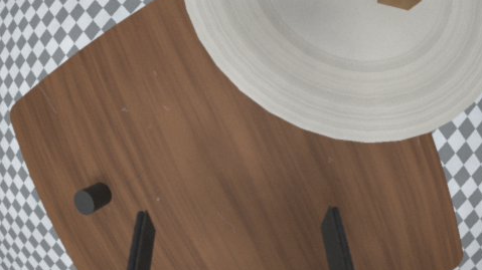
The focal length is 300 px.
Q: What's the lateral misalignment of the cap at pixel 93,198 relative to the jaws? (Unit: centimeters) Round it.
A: Left: 9cm
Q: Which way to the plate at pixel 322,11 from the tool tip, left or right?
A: Right
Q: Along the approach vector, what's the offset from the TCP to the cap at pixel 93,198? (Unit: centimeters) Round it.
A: 5cm
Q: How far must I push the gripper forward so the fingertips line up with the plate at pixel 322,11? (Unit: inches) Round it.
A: 4in
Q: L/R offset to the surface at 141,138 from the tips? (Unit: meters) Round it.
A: Left: 0.06m
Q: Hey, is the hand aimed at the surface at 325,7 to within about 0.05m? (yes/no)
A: No
